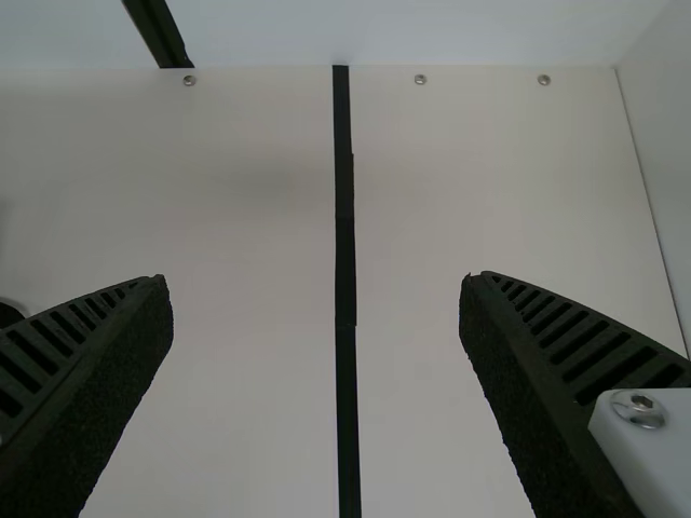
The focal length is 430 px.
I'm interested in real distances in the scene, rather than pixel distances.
dist pixel (596, 16) to pixel (594, 243)	228 mm
dist pixel (540, 71) to pixel (606, 262)	229 mm
dist pixel (307, 336) to pixel (314, 16)	311 mm
pixel (314, 16) z distance from camera	417 mm
pixel (594, 243) camera distance	416 mm
depth at pixel (540, 71)	478 mm
